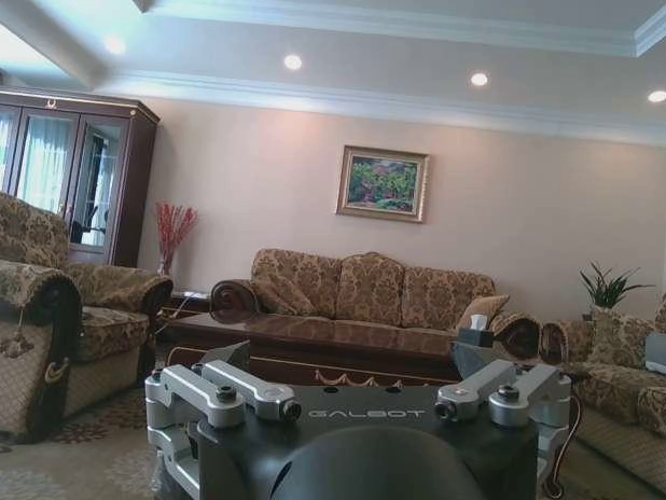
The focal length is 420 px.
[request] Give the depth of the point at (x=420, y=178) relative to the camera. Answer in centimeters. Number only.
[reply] 385
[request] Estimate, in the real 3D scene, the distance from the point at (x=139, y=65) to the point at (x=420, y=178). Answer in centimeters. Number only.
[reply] 281
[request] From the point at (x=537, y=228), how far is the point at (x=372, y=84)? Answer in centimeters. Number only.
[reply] 197
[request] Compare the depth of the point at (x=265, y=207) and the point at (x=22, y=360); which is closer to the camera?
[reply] point at (x=22, y=360)
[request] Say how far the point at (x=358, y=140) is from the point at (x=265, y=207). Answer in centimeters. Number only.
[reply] 105
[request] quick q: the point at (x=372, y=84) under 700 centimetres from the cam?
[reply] yes
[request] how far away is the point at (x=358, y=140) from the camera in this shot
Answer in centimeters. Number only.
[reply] 391
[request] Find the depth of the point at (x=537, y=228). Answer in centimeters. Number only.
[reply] 379
